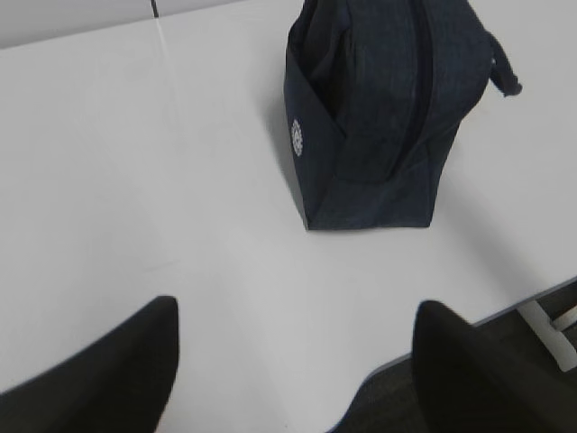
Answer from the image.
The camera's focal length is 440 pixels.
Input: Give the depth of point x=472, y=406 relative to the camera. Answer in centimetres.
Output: Approximately 8.7 cm
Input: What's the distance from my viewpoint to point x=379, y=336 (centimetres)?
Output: Approximately 37.7 cm
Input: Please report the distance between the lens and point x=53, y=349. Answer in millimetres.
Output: Approximately 372 mm
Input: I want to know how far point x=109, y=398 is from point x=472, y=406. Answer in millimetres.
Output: Approximately 67 mm
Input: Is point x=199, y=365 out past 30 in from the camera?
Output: No
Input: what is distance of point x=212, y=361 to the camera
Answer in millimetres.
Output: Approximately 366 mm
